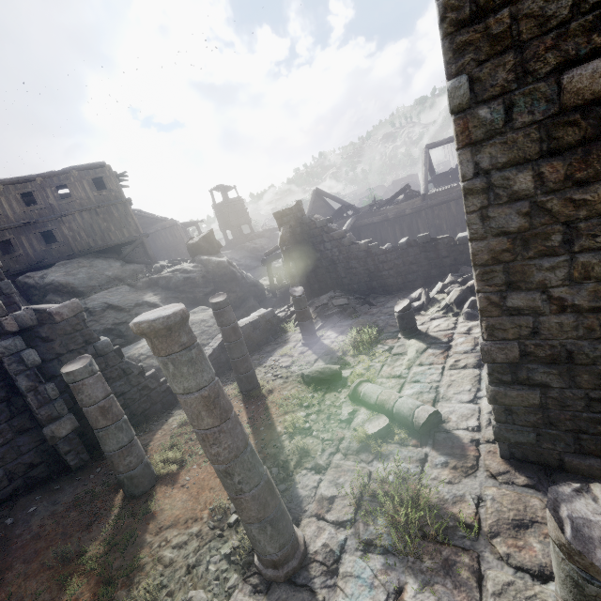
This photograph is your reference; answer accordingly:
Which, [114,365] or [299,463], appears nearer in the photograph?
[299,463]

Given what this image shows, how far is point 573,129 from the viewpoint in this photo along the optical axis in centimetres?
293

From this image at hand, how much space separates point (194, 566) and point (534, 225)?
256 inches

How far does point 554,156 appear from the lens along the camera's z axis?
307cm

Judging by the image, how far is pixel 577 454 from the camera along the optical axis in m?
4.16

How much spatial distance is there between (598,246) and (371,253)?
11.8m

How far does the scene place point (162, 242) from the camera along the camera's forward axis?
39.2 metres

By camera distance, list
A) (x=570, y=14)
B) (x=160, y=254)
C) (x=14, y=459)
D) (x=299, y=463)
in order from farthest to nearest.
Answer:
(x=160, y=254) > (x=14, y=459) > (x=299, y=463) > (x=570, y=14)

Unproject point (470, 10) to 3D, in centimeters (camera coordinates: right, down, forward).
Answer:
(167, -284, 294)

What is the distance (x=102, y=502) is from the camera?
591cm

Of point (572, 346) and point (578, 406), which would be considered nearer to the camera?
point (572, 346)

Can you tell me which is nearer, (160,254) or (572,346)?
(572,346)

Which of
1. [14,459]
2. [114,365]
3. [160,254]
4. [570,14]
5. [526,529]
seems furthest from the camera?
[160,254]

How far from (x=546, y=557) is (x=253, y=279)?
1989 cm

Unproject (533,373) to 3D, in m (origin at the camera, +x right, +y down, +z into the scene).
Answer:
(3.12, 0.97, 4.02)

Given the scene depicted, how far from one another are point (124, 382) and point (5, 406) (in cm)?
244

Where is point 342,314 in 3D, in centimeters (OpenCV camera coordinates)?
(188, 61, 1355)

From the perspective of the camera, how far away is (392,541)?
13.6 ft

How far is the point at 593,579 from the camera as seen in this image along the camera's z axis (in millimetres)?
1814

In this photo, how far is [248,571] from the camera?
4.34m

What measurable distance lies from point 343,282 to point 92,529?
13.3 meters

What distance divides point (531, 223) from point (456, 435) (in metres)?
3.97

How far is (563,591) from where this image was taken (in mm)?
2076
